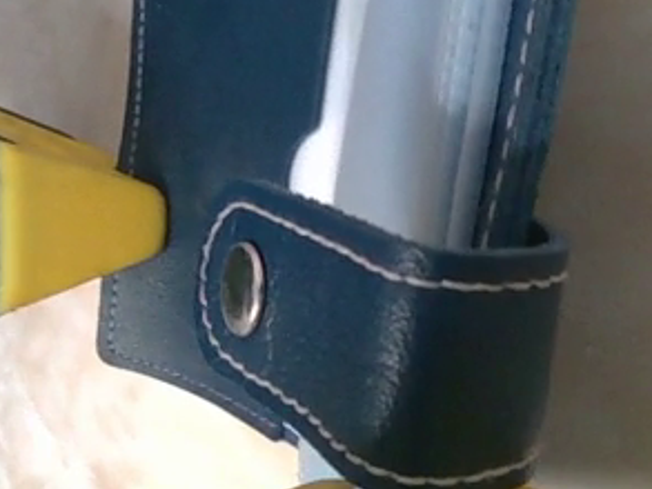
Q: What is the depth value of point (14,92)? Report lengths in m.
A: Roughly 0.277 m.
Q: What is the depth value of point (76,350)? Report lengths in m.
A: Roughly 0.250 m.
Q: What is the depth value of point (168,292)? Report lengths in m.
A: Roughly 0.202 m.
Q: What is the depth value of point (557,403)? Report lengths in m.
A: Roughly 0.134 m.
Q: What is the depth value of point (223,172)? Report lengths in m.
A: Roughly 0.185 m.
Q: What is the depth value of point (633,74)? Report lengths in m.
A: Roughly 0.123 m.
